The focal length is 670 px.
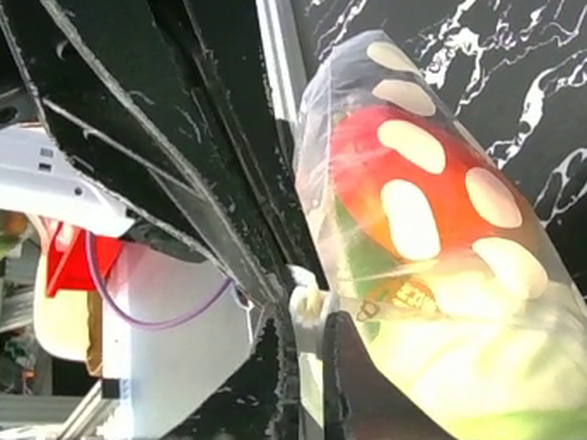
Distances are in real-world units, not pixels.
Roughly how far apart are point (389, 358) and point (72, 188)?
1.068ft

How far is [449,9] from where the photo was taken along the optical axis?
0.453 m

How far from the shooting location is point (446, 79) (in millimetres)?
445

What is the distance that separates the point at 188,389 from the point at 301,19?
404 mm

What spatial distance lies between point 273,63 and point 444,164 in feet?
1.535

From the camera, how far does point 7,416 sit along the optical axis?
204.7 centimetres

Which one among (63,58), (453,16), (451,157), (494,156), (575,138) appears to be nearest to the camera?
(63,58)

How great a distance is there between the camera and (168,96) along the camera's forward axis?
136 mm

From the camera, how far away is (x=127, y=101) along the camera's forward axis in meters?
0.134

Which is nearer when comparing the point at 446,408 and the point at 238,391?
the point at 238,391

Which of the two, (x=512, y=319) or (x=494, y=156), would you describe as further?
(x=494, y=156)

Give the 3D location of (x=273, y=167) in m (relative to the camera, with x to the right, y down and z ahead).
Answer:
(-0.004, -0.011, 0.147)

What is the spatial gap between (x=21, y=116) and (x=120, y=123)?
1.62 inches

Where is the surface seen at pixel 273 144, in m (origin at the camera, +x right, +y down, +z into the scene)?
(-0.004, -0.017, 0.147)

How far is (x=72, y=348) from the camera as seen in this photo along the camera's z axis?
5.080 feet

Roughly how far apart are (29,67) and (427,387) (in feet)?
0.446

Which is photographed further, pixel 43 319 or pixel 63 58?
pixel 43 319

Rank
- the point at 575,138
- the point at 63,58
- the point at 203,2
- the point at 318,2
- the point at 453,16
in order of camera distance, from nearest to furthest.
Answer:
1. the point at 203,2
2. the point at 63,58
3. the point at 575,138
4. the point at 453,16
5. the point at 318,2

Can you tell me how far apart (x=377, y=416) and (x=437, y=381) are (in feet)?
0.388

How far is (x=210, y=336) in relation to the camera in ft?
2.281

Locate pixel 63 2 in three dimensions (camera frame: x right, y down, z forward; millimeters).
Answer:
(-40, -38, 120)

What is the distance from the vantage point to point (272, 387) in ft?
0.312

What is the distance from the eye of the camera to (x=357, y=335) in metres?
0.120
